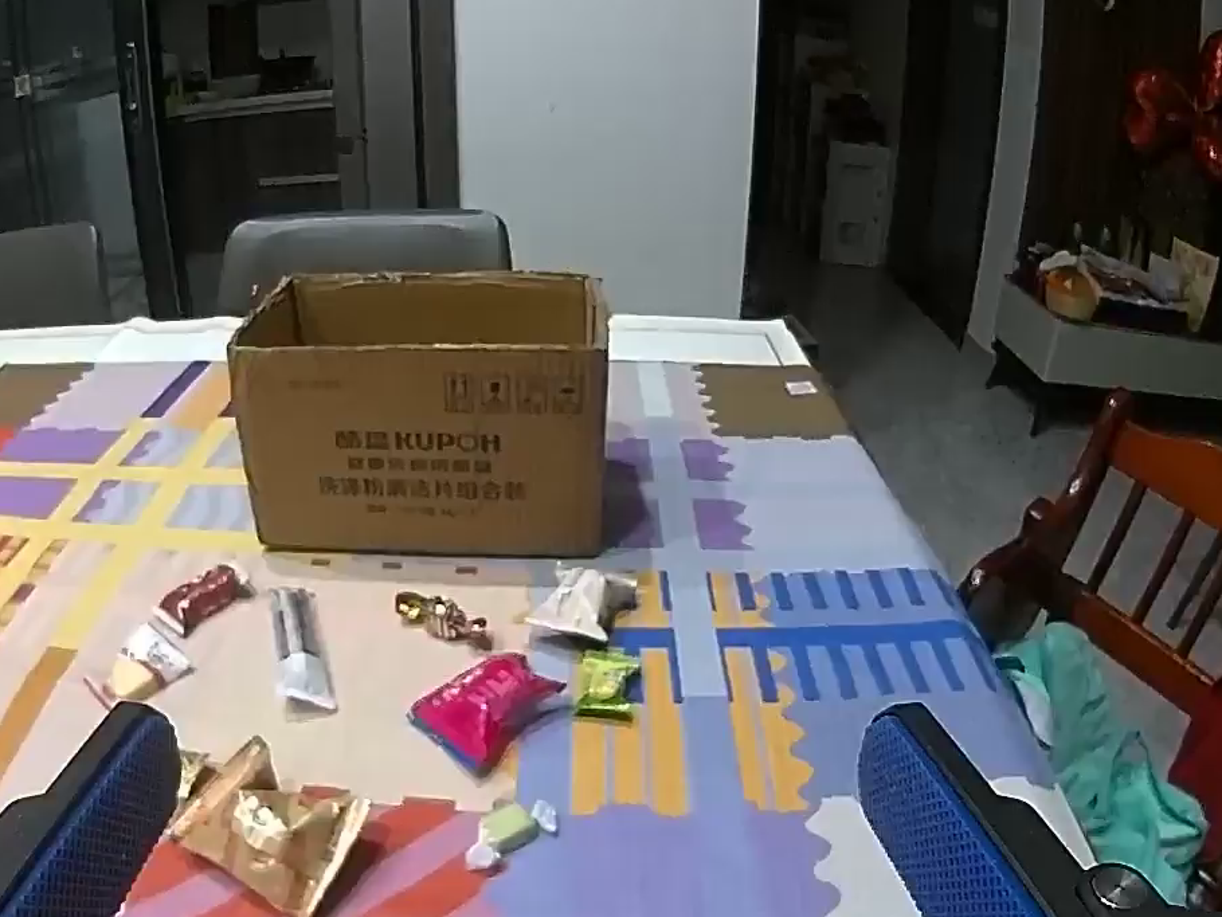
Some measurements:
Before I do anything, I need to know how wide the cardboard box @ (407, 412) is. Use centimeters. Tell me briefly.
Width-wise, the cardboard box @ (407, 412) comes in at 23.0 centimeters.
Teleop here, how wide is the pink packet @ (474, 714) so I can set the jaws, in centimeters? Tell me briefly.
Edge to edge, the pink packet @ (474, 714) spans 4.2 centimeters.
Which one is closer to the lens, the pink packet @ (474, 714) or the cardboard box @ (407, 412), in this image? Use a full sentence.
When the pink packet @ (474, 714) and the cardboard box @ (407, 412) are compared by distance to the camera, the closer is the pink packet.
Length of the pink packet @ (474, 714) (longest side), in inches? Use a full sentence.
The maximum extent of the pink packet @ (474, 714) is roughly 2.5 inches.
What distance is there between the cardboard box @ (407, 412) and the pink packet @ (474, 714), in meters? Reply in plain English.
Straight-line distance, the cardboard box @ (407, 412) to the pink packet @ (474, 714): 0.187 meters.
